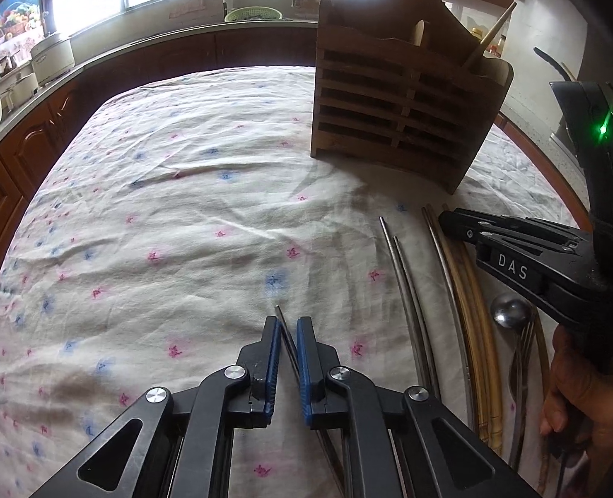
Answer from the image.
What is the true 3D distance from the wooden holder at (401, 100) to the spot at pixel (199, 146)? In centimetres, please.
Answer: 17.7
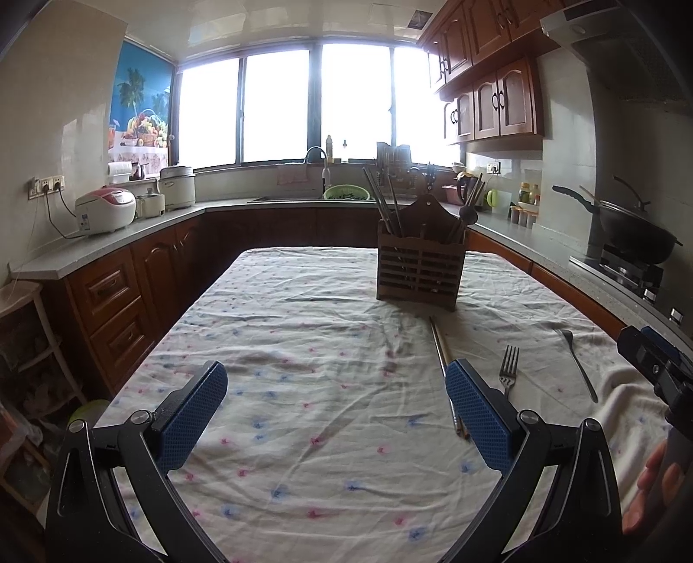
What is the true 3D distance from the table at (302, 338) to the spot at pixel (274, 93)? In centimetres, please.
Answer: 232.7
